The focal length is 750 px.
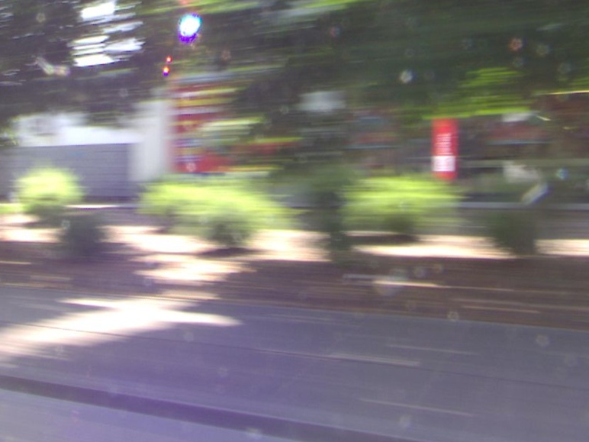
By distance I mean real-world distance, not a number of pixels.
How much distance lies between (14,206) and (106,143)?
5.39 meters

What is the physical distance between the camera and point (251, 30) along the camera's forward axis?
22.2ft

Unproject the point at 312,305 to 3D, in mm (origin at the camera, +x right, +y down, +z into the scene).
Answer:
(154, 853, 8168)

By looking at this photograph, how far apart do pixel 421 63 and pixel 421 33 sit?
0.80 ft

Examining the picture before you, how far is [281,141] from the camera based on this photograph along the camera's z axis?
35.2 feet

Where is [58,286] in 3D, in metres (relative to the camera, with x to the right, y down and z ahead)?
(-2.97, 0.81, 9.16)

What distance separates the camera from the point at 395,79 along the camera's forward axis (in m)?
5.71

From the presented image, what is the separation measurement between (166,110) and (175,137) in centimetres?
75

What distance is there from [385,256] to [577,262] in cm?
231

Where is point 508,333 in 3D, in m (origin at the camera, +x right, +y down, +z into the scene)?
(1.76, 0.92, 7.02)

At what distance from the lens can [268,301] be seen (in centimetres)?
830

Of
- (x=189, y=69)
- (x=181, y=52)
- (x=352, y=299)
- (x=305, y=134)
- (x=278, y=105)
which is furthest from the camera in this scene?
(x=305, y=134)

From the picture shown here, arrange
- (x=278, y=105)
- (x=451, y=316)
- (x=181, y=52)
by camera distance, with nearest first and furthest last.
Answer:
(x=181, y=52) → (x=451, y=316) → (x=278, y=105)

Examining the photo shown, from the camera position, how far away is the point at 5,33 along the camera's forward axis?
10.0 metres

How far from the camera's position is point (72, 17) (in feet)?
29.4

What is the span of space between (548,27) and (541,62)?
2.30m

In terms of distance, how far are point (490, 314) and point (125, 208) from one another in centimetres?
1230

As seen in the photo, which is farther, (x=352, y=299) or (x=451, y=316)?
(x=352, y=299)

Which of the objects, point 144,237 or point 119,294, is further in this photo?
point 144,237

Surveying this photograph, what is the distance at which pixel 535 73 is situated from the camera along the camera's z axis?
8.52 m

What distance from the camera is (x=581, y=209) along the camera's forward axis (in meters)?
14.8

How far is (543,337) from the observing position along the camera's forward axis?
6.95 meters

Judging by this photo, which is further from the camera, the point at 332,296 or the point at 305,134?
the point at 305,134
